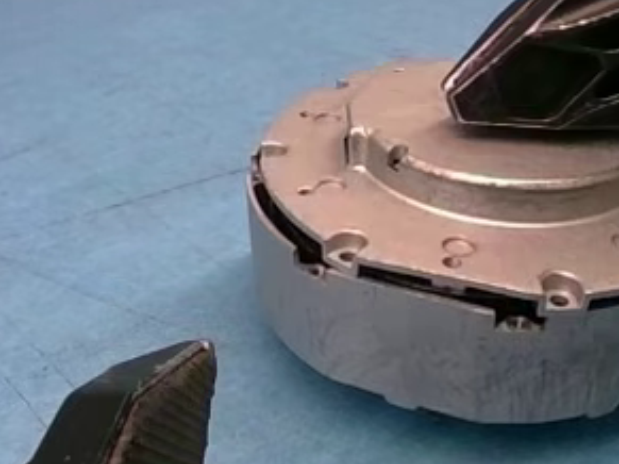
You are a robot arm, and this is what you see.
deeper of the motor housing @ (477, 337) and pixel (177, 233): pixel (177, 233)
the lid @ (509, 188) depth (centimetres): 13.5
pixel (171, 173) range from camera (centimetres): 21.9
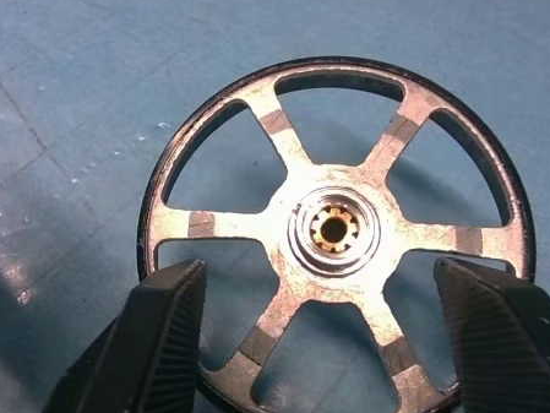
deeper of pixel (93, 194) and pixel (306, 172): pixel (93, 194)
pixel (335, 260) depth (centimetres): 10.2
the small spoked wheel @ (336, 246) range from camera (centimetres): 10.2
